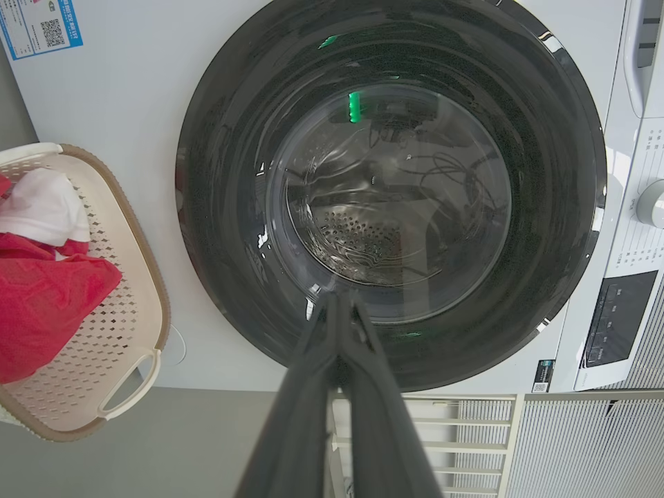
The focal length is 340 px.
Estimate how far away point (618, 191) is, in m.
0.366
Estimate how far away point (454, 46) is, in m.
0.301
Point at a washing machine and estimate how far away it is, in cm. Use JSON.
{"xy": [423, 154], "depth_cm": 38.3}
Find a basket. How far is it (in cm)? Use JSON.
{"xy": [54, 402], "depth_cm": 35.6}
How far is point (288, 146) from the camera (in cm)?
39.2
